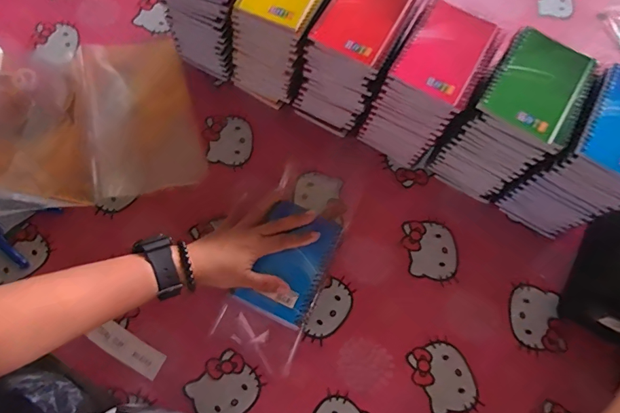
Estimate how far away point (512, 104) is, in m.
0.46
